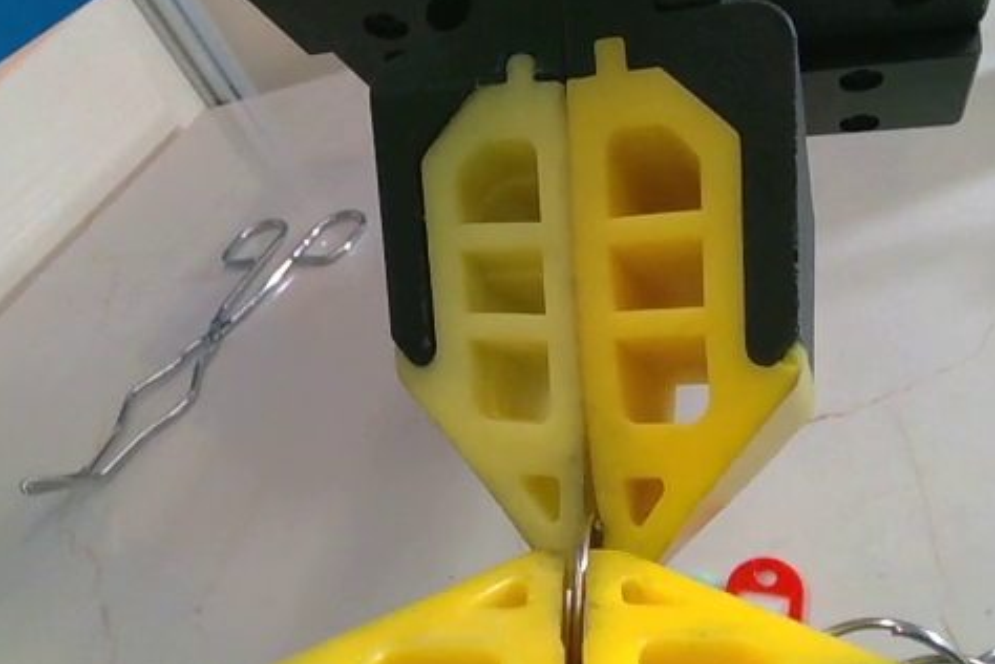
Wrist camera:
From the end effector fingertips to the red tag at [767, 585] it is 162mm.
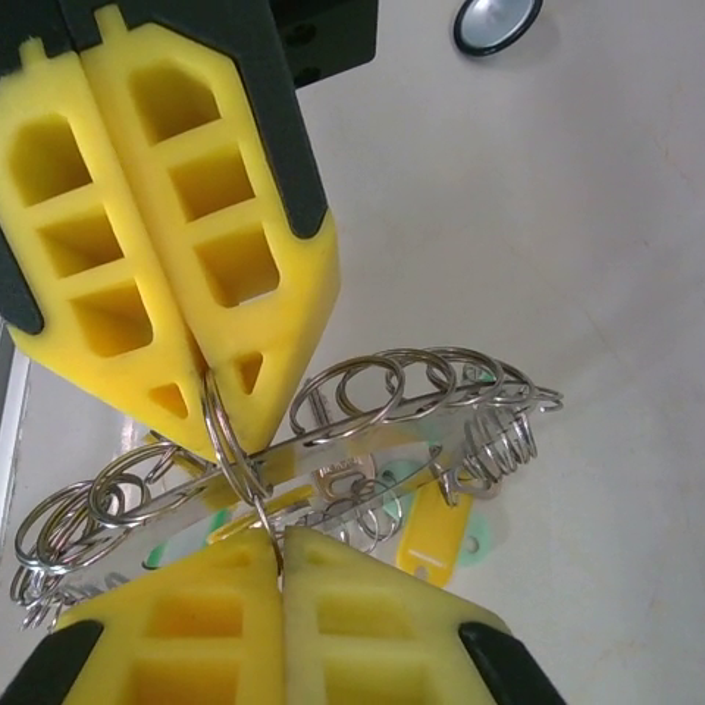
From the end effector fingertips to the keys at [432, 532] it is 129mm.
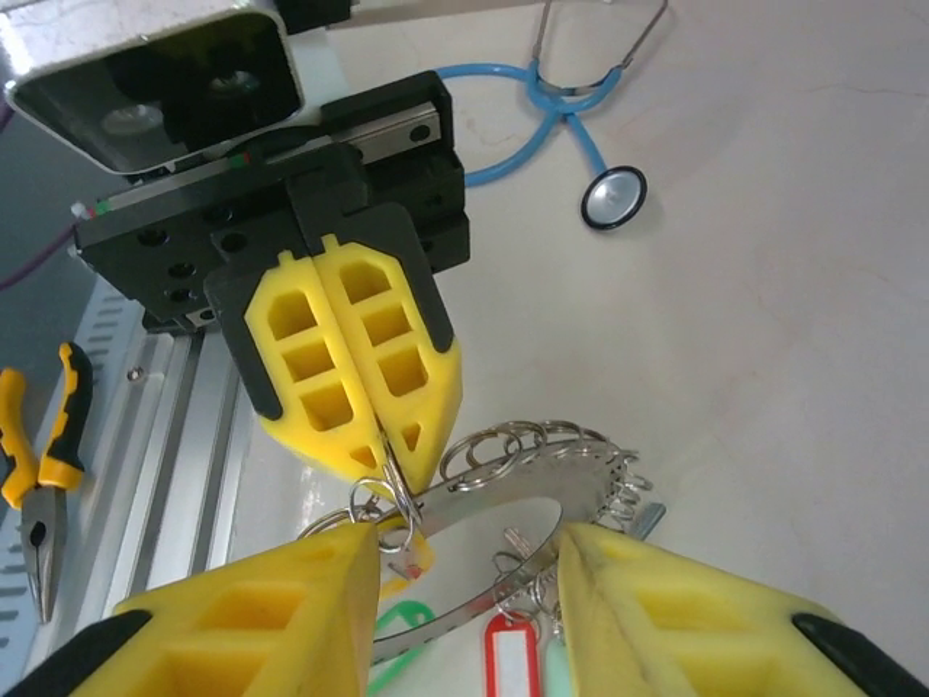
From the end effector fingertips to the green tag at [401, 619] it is 183mm.
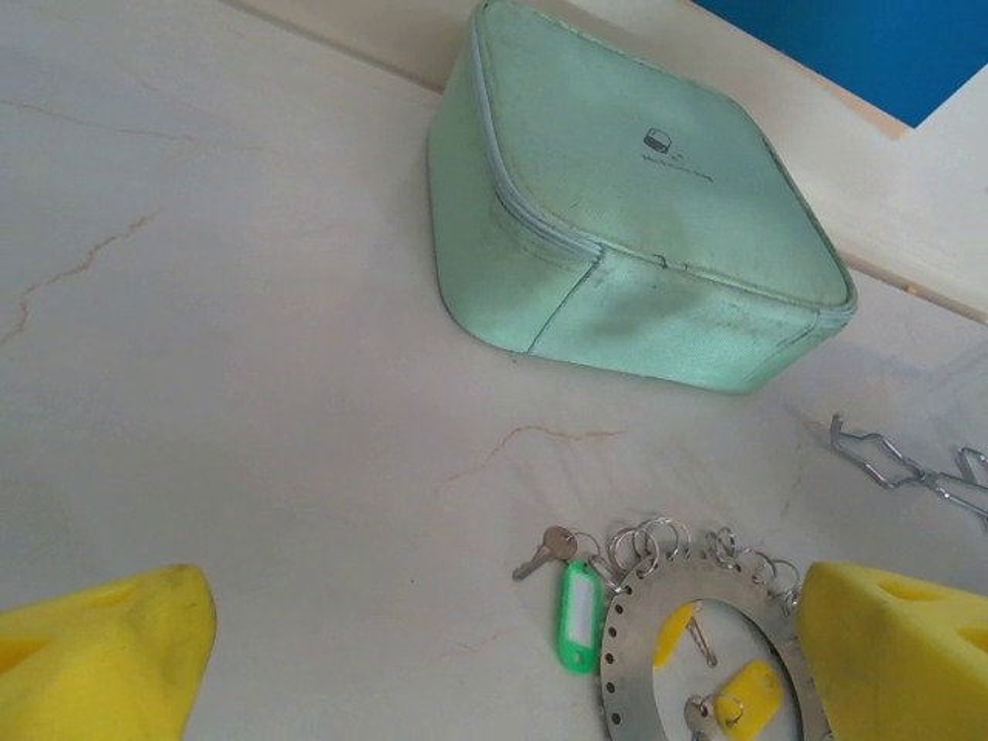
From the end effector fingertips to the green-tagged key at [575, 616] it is 191mm.
